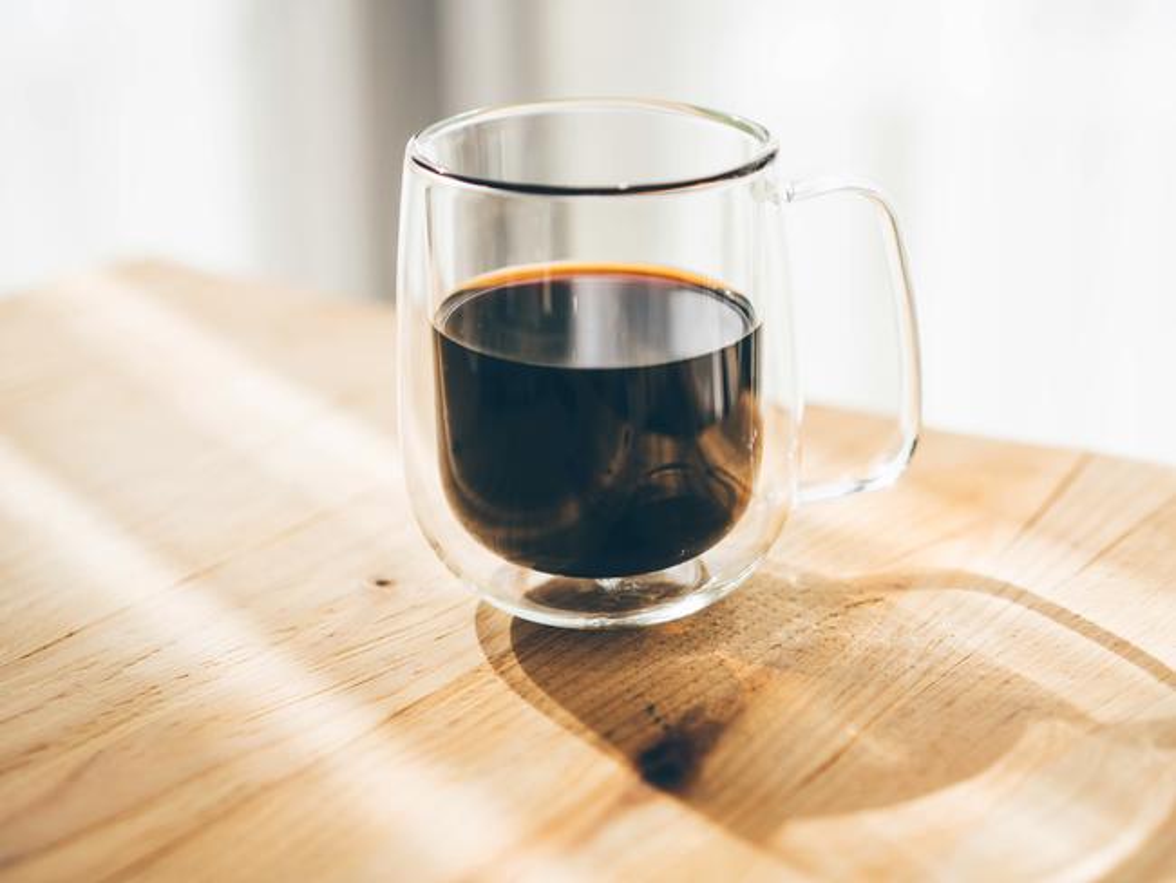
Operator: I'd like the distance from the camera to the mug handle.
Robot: Approximately 48.6 centimetres.
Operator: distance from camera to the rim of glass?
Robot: Approximately 48.3 centimetres.
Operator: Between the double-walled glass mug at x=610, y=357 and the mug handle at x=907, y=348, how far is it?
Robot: Approximately 7.9 centimetres.
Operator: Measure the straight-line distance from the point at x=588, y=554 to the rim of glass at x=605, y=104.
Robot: Approximately 10.3 centimetres.
